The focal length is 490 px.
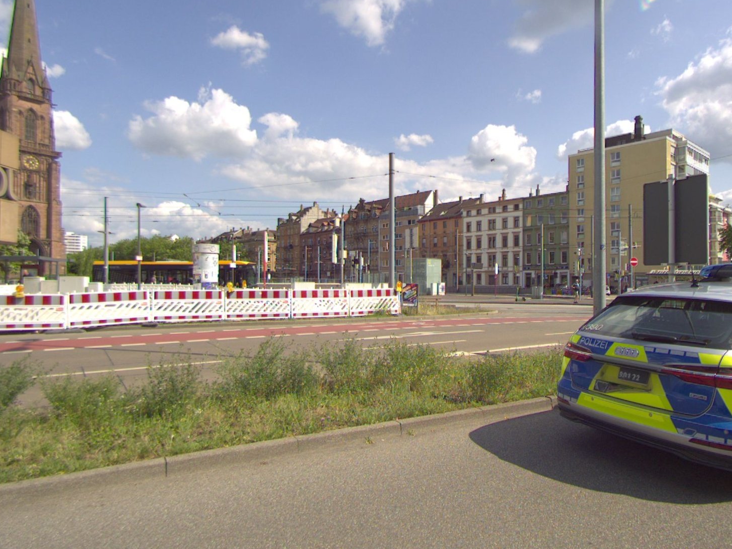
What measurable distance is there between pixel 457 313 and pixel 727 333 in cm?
1609

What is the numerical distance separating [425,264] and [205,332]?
4569 cm

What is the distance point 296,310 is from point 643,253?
11205 mm

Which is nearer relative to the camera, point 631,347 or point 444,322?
point 631,347

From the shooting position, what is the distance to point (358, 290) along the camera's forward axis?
18328 millimetres

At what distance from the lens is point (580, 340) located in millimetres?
3988

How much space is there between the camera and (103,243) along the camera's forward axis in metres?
36.3

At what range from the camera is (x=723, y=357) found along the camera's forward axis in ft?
10.3

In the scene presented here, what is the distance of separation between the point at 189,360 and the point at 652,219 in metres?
9.17

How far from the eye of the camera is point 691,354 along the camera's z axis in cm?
325

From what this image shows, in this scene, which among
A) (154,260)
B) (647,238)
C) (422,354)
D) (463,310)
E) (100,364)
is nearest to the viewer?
(422,354)

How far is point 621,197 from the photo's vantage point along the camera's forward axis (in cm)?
7599

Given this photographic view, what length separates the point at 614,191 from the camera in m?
77.1

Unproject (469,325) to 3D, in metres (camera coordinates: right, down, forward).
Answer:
(3.12, 1.48, 14.69)

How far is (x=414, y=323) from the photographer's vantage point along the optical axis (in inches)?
607

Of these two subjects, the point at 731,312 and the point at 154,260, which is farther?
the point at 154,260

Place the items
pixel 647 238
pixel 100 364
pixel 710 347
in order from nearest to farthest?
1. pixel 710 347
2. pixel 100 364
3. pixel 647 238

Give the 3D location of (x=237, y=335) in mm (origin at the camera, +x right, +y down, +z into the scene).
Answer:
(-3129, 1443, 12416)

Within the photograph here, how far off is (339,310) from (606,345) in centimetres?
1448

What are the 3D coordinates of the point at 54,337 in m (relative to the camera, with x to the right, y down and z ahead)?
(-7.28, 1.42, 12.11)

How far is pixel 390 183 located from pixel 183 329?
40.0 feet

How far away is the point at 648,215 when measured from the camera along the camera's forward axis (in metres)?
9.46

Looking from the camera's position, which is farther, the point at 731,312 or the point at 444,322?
the point at 444,322
